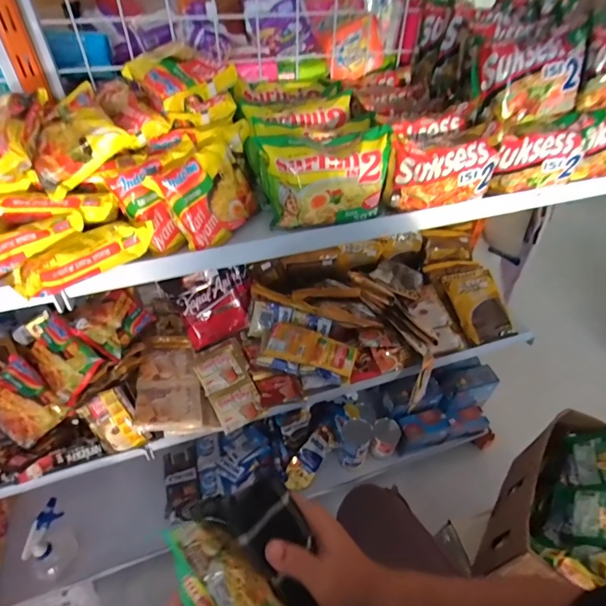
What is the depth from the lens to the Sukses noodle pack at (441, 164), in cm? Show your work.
Opposite edges: (388, 173), (497, 164)
Actual span across the view ~ 14.4 cm
Span in the image = sqrt((497 - 388)**2 + (173 - 164)**2) = 109 px
Focal length ~ 400 px
Distance from the camera = focal length * actual span / span in the image = 400 * 14.4 / 109 = 52.8 cm
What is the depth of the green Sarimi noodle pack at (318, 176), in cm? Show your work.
Opposite edges: (249, 163), (390, 150)
Actual span across the view ~ 18.0 cm
Span in the image = sqrt((390 - 249)**2 + (163 - 150)**2) = 142 px
Distance from the camera = focal length * actual span / span in the image = 400 * 18.0 / 142 = 50.7 cm
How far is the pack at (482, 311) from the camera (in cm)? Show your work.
Opposite edges: (464, 271), (493, 341)
Actual span across the view ~ 17.4 cm
Span in the image = sqrt((493 - 464)**2 + (341 - 271)**2) = 76 px
Distance from the camera = focal length * actual span / span in the image = 400 * 17.4 / 76 = 91.6 cm
